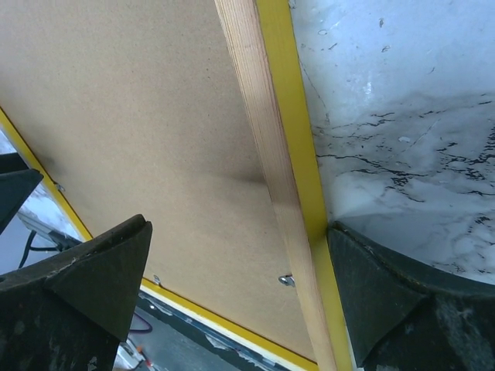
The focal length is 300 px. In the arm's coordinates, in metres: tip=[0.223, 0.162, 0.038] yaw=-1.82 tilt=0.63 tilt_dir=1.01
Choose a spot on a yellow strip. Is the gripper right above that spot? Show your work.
Yellow strip: pixel (274, 11)
Where the gripper would land: (259, 205)
Error right in the picture: about 0.008 m
Error up in the picture: about 0.091 m
Picture right, in the arm's axes = (cos(yaw), sin(yaw)) = (cos(-1.82), sin(-1.82)) = (-0.247, -0.969)
Picture up, in the arm's axes = (-sin(yaw), cos(yaw)) = (0.969, -0.247)
Move = error right * picture right + error up * picture up = 0.008 * (-0.247, -0.969) + 0.091 * (0.969, -0.247) = (0.086, -0.030) m
New position = tip + move = (0.223, 0.162) + (0.086, -0.030) = (0.309, 0.132) m
Distance to move = sqrt(0.086^2 + (-0.030)^2) = 0.091 m
Lined up (within 0.02 m)? 0.091 >= 0.02, so no
